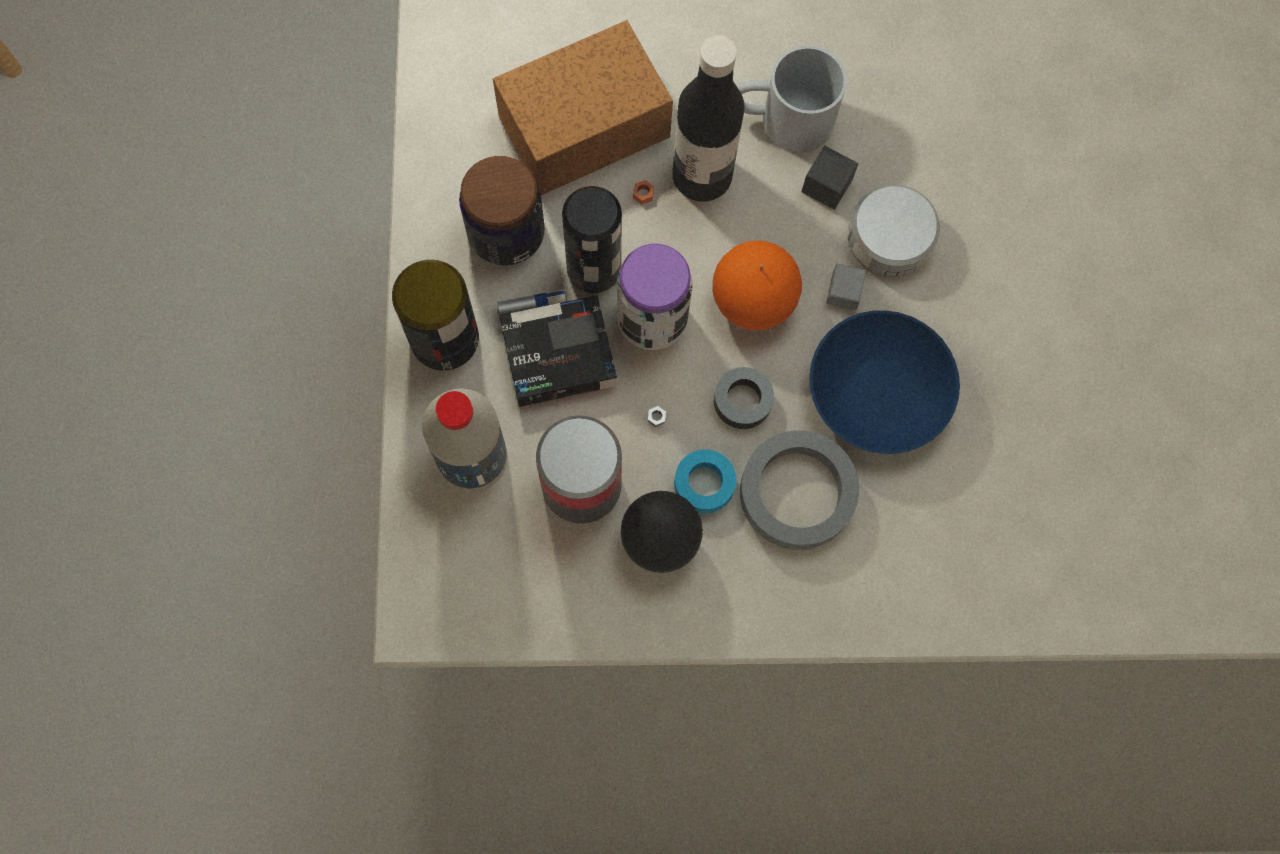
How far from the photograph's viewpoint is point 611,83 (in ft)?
4.44

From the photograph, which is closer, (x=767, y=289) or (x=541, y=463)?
(x=541, y=463)

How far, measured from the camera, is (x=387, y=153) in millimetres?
2163

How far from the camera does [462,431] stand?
3.896ft

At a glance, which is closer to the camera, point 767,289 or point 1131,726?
point 767,289

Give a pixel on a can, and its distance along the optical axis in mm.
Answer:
(580, 468), 1213 mm

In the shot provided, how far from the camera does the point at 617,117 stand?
52.88 inches

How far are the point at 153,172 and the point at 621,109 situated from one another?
3.546ft

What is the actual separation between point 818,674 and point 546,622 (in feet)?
2.51

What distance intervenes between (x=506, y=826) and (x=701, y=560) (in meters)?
0.76

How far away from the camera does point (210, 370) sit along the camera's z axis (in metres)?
2.06

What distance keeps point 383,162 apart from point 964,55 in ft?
3.31

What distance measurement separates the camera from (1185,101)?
56.79 inches

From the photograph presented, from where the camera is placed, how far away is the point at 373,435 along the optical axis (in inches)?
80.36

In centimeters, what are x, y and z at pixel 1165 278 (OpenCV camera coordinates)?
(51.4, -14.5, 138.9)

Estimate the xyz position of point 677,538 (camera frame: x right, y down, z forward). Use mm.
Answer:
(33, 97, 1240)

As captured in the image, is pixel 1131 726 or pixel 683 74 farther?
pixel 1131 726

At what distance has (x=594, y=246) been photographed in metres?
1.26
